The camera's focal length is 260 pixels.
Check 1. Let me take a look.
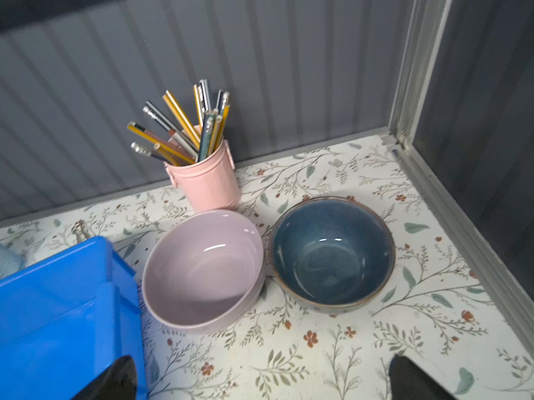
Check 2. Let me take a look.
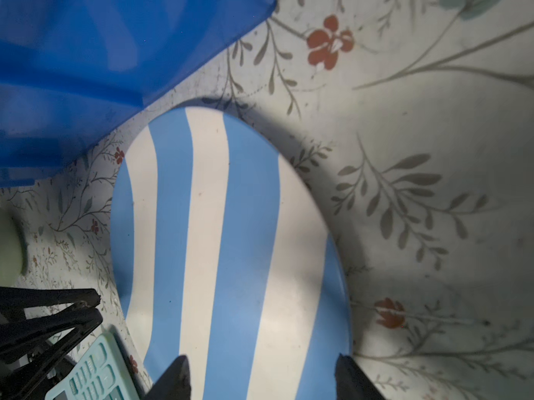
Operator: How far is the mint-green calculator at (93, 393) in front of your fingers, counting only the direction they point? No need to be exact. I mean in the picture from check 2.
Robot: About 0.10m.
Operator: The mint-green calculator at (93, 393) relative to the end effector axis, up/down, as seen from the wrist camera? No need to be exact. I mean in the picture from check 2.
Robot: 0.18m down.
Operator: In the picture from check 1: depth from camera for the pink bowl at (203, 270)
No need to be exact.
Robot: About 0.39m.
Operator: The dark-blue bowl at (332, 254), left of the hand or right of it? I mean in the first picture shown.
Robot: Right.
